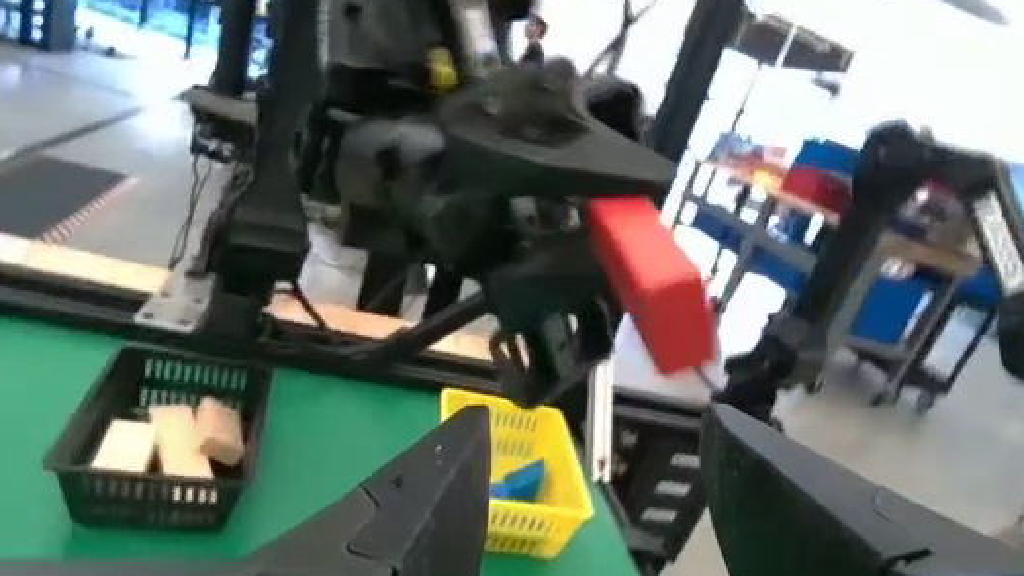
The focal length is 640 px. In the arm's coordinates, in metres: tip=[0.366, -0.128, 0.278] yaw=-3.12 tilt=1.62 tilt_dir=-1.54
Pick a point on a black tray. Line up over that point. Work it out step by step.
Black tray: at (163, 439)
Going straight down, the gripper lands: below the image
Error right in the image ≈ -0.215 m
Error up in the image ≈ 0.305 m
Image right, in the arm's axes = (cos(yaw), sin(yaw)) = (cos(-3.12), sin(-3.12)) = (-1.000, -0.022)
Image up, in the arm's axes = (-sin(yaw), cos(yaw)) = (0.022, -1.000)
Move = error right × image right + error up × image up = -0.215 × (-1.000, -0.022) + 0.305 × (0.022, -1.000) = (0.222, -0.300) m
Goal = tip + move = (0.366, -0.128) + (0.222, -0.300) = (0.588, -0.428) m
Distance to move = √(0.222² + (-0.300)²) = 0.373 m
Already lined up (within 0.02 m)? 0.373 ≥ 0.02, so no
